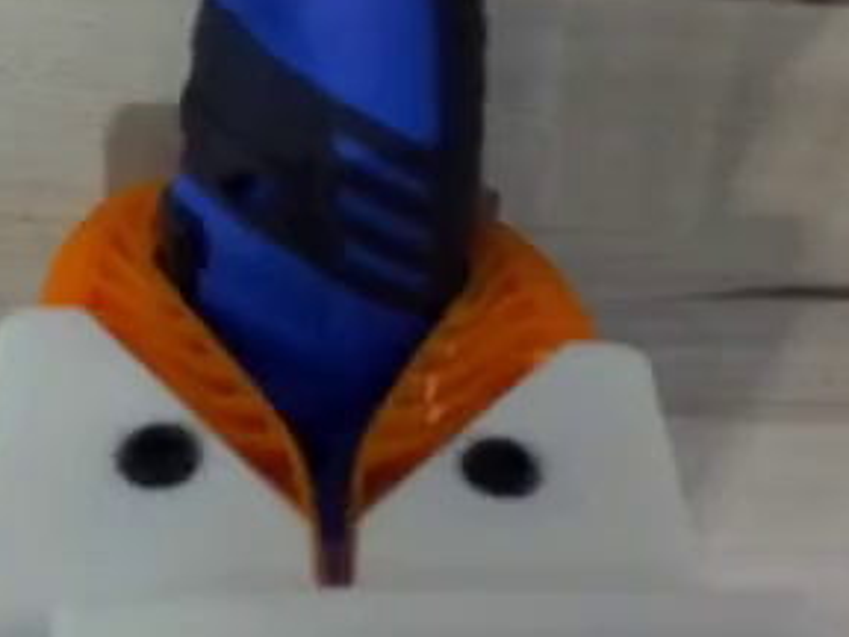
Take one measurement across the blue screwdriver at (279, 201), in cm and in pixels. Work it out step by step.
Physical size ≈ 5.0 cm
Edge pixels: (166, 204), (475, 196)
Apparent size = sqrt((475 - 166)^2 + (204 - 196)^2) = 309 px
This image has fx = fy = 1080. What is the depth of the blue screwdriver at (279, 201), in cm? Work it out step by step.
Depth = focal length * physical size / apparent size = 1080 * 5.0 / 309 = 17.5 cm
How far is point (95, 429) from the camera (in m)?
0.144
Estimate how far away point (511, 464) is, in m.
0.141
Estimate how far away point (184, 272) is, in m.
0.174
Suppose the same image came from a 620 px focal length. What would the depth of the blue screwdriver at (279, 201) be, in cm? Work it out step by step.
Depth = focal length * physical size / apparent size = 620 * 5.0 / 309 = 10.0 cm
